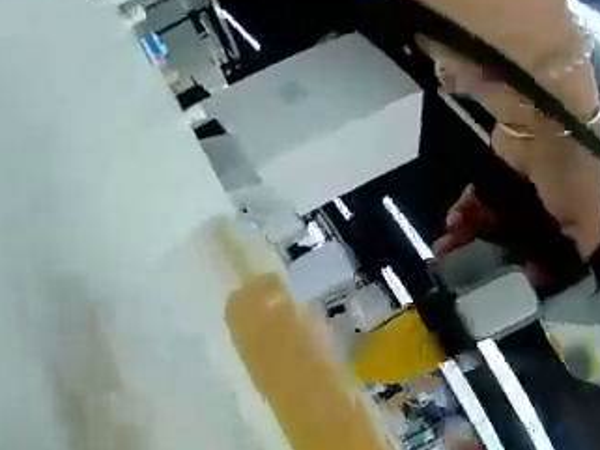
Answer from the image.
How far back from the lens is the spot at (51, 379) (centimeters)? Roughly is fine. 10
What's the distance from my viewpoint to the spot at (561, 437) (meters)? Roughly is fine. 3.26
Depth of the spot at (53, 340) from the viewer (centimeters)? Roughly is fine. 11
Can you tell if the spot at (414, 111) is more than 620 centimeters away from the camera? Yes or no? no
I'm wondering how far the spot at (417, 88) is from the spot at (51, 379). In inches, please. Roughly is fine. 144
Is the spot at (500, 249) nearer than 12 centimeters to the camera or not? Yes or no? no
